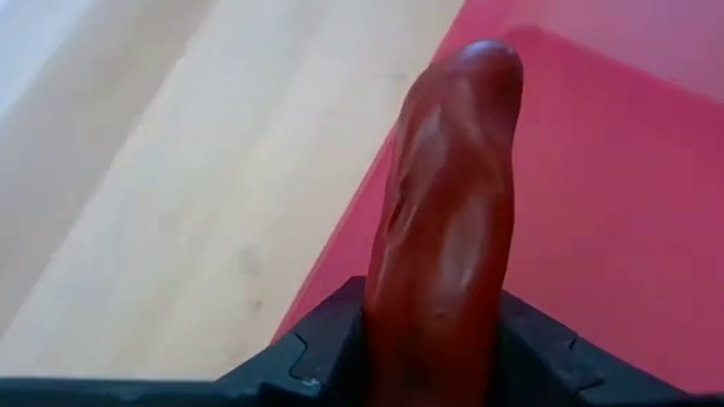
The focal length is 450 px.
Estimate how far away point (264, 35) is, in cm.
19.0
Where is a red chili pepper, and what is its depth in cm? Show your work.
Position in the image: (440, 250)
Opposite edges: (374, 245), (506, 264)
Span in pixels = √((506 - 374)² + (264 - 245)²) = 133 px
Actual span ≈ 2.4 cm
Depth = focal length · actual span / span in pixels = 450 · 2.4 / 133 = 8.1 cm
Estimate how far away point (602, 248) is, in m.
0.167
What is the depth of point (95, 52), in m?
0.182
